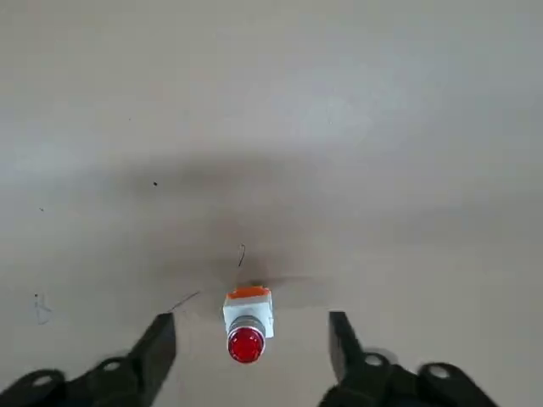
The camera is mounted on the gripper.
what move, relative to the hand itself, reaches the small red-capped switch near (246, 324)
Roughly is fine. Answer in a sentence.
0 inches left, 2 inches down and 3 inches forward to get there.
